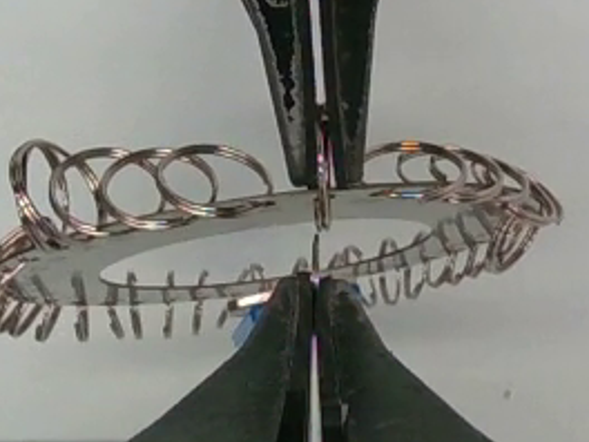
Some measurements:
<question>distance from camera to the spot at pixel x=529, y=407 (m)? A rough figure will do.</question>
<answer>0.42 m.</answer>
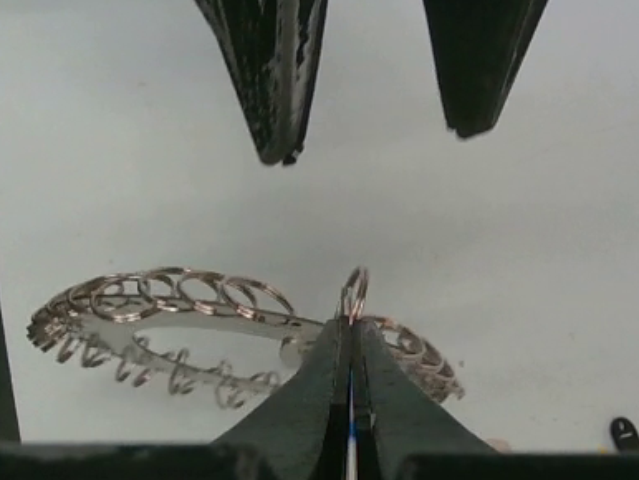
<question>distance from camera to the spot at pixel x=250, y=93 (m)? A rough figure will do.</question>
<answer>0.13 m.</answer>
